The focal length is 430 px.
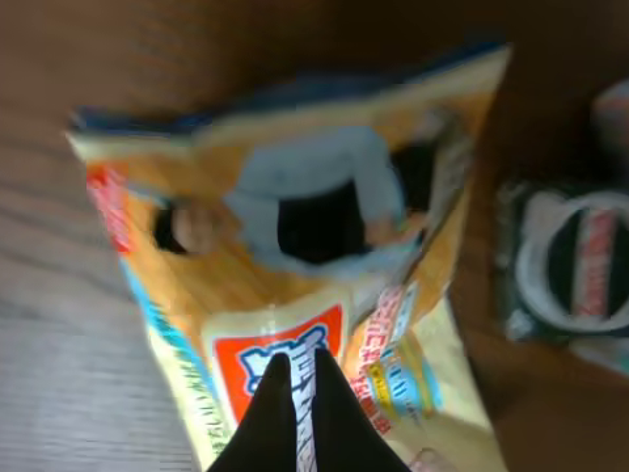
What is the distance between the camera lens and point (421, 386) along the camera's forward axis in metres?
0.197

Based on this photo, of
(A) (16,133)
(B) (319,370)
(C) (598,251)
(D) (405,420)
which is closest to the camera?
(B) (319,370)

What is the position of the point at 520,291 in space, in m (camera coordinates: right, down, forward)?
(0.083, 0.022, 0.175)

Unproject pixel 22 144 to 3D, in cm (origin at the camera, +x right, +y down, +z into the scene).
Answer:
(-10.1, -3.2, 14.1)

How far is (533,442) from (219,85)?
0.753 feet

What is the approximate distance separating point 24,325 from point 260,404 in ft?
0.424

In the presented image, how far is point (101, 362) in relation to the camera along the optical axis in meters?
0.162

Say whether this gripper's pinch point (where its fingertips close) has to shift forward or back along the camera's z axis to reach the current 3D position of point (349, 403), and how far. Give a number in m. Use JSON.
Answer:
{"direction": "back", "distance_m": 0.025}

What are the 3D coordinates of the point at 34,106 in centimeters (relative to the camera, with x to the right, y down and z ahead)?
(-9.6, -4.4, 14.0)

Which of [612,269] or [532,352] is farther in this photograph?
[532,352]

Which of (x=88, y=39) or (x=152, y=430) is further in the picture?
(x=152, y=430)

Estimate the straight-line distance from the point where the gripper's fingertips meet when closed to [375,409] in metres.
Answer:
0.112

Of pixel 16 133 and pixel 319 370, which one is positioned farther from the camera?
pixel 16 133

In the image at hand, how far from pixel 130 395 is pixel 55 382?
2.9 cm

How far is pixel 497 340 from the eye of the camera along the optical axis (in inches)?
8.10

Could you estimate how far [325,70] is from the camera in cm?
16.3

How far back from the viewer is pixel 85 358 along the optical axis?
160 millimetres

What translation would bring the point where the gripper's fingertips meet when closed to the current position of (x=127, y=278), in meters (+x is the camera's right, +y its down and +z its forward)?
(-0.066, -0.018, 0.064)

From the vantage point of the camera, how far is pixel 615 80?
0.195 m

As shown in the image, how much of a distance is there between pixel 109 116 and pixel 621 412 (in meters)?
0.287

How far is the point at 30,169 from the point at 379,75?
0.132 m

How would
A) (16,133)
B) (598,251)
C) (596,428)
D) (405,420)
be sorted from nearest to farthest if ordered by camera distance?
(16,133), (598,251), (405,420), (596,428)

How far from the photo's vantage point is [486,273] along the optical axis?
19.7 cm

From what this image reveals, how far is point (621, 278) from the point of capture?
171 mm

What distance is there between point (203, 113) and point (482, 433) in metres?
0.197

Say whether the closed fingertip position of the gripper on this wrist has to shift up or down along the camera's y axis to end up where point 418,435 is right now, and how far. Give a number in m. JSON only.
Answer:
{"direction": "down", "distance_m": 0.061}

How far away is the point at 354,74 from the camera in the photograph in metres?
0.165
